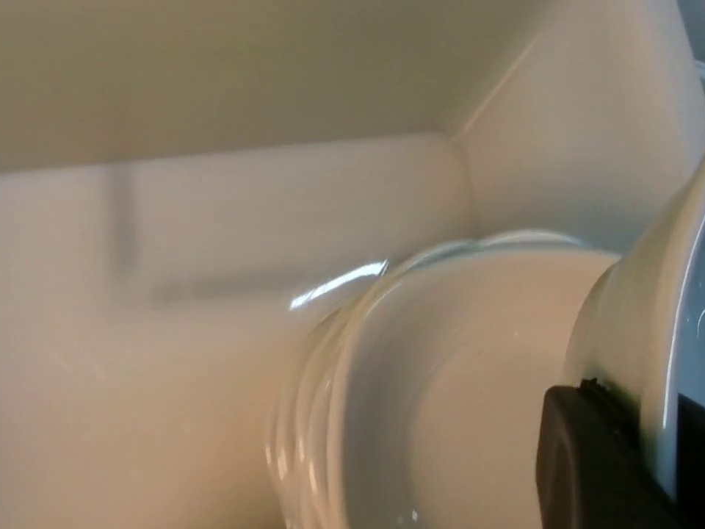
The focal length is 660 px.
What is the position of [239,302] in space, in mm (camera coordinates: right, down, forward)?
(-57, 19, 332)

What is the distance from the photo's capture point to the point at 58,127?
0.301 metres

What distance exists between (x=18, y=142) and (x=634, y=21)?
267mm

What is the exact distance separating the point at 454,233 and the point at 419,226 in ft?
0.064

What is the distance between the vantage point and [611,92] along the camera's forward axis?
271 millimetres

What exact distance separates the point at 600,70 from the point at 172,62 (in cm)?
17.6

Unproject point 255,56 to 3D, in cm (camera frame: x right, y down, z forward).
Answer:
(-4.1, -8.8, 28.1)

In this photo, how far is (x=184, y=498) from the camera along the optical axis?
30.9cm

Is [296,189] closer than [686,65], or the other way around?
[686,65]

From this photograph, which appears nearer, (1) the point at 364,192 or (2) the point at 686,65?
(2) the point at 686,65

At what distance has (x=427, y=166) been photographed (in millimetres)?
371

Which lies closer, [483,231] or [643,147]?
[643,147]

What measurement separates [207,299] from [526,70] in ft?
0.624

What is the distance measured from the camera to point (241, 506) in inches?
12.23

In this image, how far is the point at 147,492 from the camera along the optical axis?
30.6 cm

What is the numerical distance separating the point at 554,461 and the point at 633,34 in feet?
0.672

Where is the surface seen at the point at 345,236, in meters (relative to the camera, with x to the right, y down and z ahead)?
(-0.004, -0.015, 0.351)

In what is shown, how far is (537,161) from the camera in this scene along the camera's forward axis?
317mm

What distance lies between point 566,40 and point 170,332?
22.6cm

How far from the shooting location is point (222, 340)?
32.5cm

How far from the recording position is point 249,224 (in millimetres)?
343
